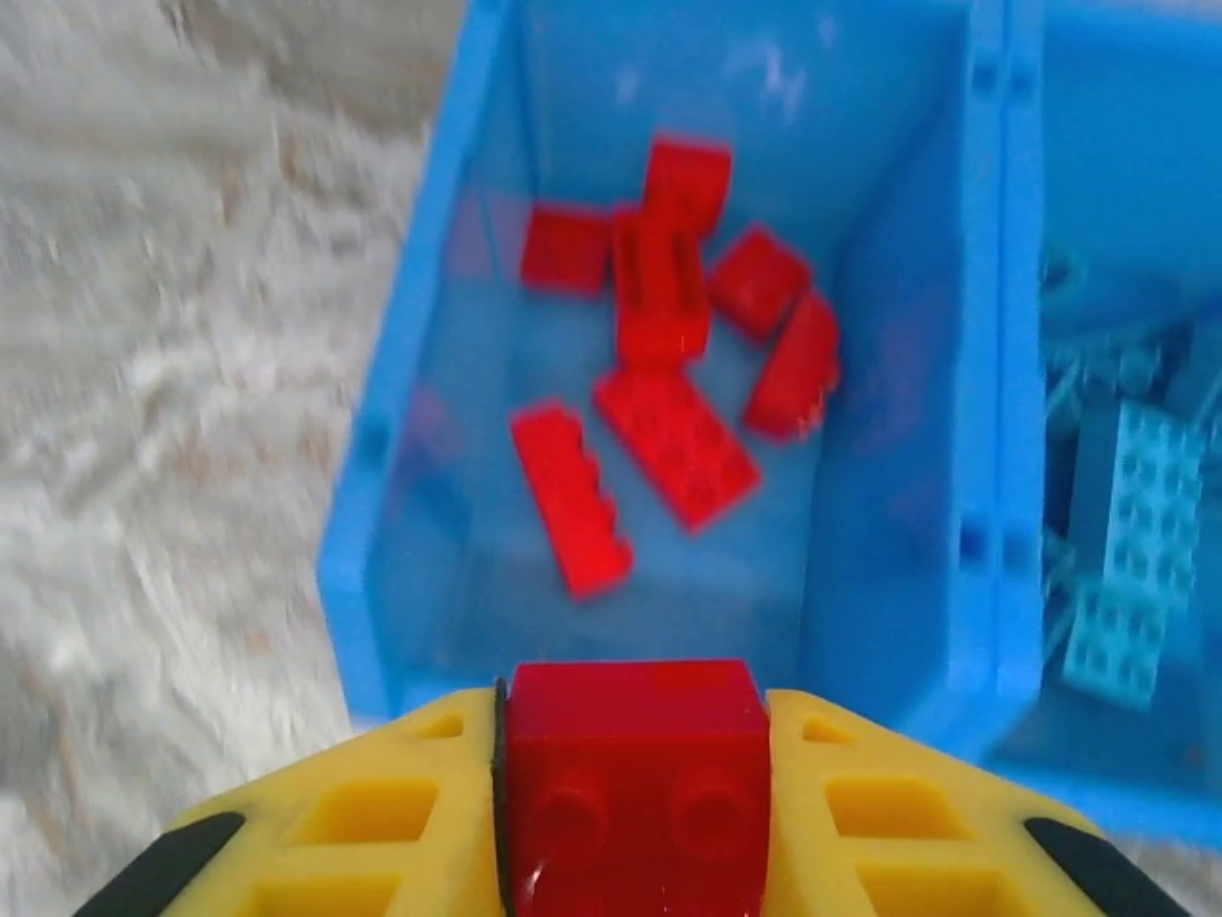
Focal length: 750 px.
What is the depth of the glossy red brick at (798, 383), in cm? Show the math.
Physical span ~ 4.9 cm
Edges: (774, 434), (833, 314)
Span in pixels = sqrt((833 - 774)**2 + (434 - 314)**2) = 134 px
Depth = focal length * physical span / span in pixels = 750 * 4.9 / 134 = 27.4 cm
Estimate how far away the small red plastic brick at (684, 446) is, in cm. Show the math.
Physical span ~ 6.2 cm
Edges: (627, 369), (728, 506)
Span in pixels = sqrt((728 - 627)**2 + (506 - 369)**2) = 170 px
Depth = focal length * physical span / span in pixels = 750 * 6.2 / 170 = 27.4 cm
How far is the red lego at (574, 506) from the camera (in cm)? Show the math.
Physical span ~ 6.5 cm
Edges: (536, 408), (606, 588)
Span in pixels = sqrt((606 - 536)**2 + (588 - 408)**2) = 193 px
Depth = focal length * physical span / span in pixels = 750 * 6.5 / 193 = 25.3 cm
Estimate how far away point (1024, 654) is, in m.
0.166
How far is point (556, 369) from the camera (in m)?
0.296
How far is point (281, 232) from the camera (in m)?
0.309
